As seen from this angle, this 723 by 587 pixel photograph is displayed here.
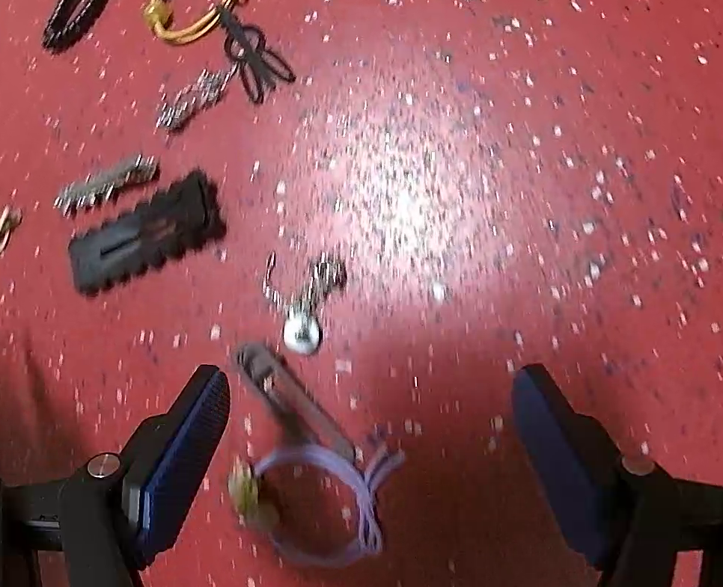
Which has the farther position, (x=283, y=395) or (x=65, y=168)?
(x=65, y=168)

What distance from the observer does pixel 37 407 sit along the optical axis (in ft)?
0.628

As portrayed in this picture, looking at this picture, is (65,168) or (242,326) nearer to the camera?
(242,326)

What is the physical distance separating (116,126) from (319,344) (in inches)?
5.64

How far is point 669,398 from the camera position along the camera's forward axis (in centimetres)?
14.0

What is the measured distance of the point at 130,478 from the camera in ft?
0.240

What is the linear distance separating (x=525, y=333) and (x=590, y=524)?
9.1cm

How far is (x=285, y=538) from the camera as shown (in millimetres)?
164

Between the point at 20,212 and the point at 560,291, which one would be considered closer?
the point at 560,291

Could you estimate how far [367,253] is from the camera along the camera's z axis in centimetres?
16.3

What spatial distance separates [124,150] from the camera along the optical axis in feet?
0.612

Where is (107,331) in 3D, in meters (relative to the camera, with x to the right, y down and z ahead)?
(-0.113, 0.019, 0.183)

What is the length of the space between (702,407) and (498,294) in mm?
96

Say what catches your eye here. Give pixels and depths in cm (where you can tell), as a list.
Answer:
- silver earring [303, 312]: 16.6 cm
- silver clip [292, 401]: 16.4 cm
- black rectangular clip [150, 233]: 17.2 cm
- lilac hair tie [318, 506]

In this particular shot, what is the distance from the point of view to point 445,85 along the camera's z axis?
161 mm

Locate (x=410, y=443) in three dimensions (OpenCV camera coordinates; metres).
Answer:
(0.017, 0.053, 0.158)

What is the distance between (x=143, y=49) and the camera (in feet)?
0.620

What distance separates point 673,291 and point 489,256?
0.073 meters
